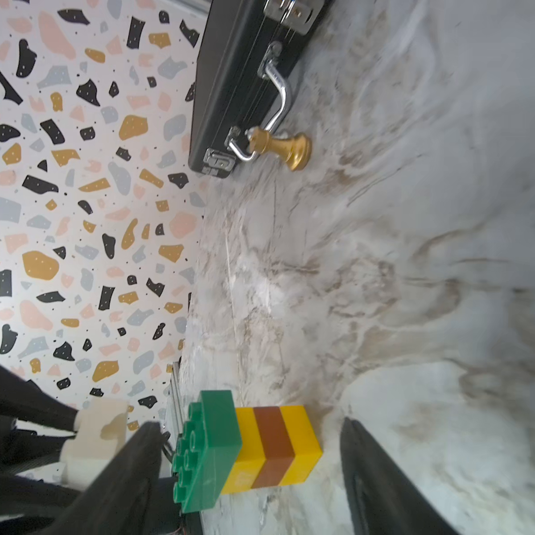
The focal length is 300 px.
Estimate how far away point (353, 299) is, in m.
0.18
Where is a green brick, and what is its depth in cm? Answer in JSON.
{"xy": [209, 441], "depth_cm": 15.4}
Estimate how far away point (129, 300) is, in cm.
68.0
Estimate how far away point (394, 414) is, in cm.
14.1
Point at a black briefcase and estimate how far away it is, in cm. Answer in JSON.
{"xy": [257, 34], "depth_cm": 25.7}
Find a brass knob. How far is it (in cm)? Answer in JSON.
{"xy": [292, 149], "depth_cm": 24.2}
